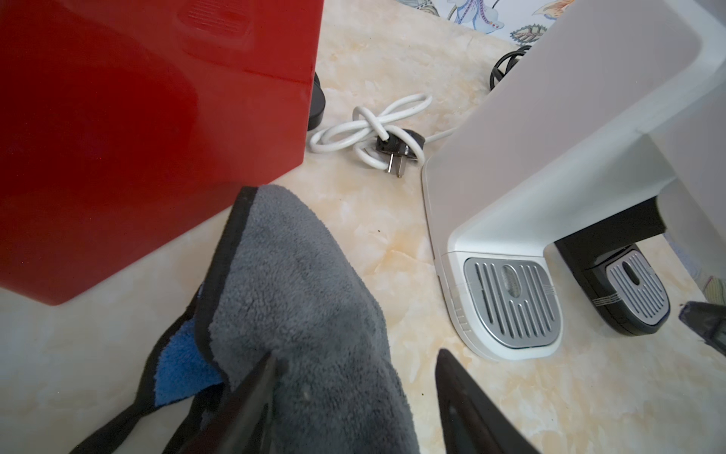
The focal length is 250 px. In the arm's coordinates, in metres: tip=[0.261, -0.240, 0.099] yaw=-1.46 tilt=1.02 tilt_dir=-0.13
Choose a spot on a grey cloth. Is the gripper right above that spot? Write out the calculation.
Grey cloth: at (296, 306)
Going straight down, the gripper lands at: (360, 365)
Offset right in the picture ≈ -0.025 m
Offset up in the picture ≈ 0.018 m
Picture right, in the arm's axes = (cos(yaw), sin(yaw)) = (cos(-1.46), sin(-1.46)) = (0.111, -0.994)
Picture up, in the arm's axes = (-sin(yaw), cos(yaw)) = (0.994, 0.111)
Move = offset right × picture right + offset up × picture up = -0.025 × (0.111, -0.994) + 0.018 × (0.994, 0.111) = (0.015, 0.027) m
Goal = tip + move = (0.261, -0.240) + (0.015, 0.027) = (0.276, -0.213) m
Distance to move = √(0.015² + 0.027²) = 0.031 m
Lined up (within 0.02 m)? 0.031 ≥ 0.02, so no
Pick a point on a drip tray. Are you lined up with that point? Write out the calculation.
Drip tray: at (510, 287)
Going straight down, the gripper lands at: (360, 365)
Offset right in the picture ≈ 0.169 m
Offset up in the picture ≈ 0.059 m
Picture right, in the arm's axes = (cos(yaw), sin(yaw)) = (cos(-1.46), sin(-1.46)) = (0.111, -0.994)
Picture up, in the arm's axes = (-sin(yaw), cos(yaw)) = (0.994, 0.111)
Move = offset right × picture right + offset up × picture up = 0.169 × (0.111, -0.994) + 0.059 × (0.994, 0.111) = (0.077, -0.161) m
Goal = tip + move = (0.261, -0.240) + (0.077, -0.161) = (0.338, -0.401) m
Distance to move = √(0.077² + (-0.161)²) = 0.178 m
Lined up (within 0.02 m)? 0.178 ≥ 0.02, so no
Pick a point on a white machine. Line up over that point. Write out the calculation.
White machine: at (598, 128)
Going straight down, the gripper lands at: (360, 365)
Offset right in the picture ≈ 0.114 m
Offset up in the picture ≈ 0.102 m
Picture right, in the arm's axes = (cos(yaw), sin(yaw)) = (cos(-1.46), sin(-1.46)) = (0.111, -0.994)
Picture up, in the arm's axes = (-sin(yaw), cos(yaw)) = (0.994, 0.111)
Move = offset right × picture right + offset up × picture up = 0.114 × (0.111, -0.994) + 0.102 × (0.994, 0.111) = (0.114, -0.102) m
Goal = tip + move = (0.261, -0.240) + (0.114, -0.102) = (0.375, -0.342) m
Distance to move = √(0.114² + (-0.102)²) = 0.153 m
Lined up before the move (within 0.02 m)? 0.153 ≥ 0.02, so no
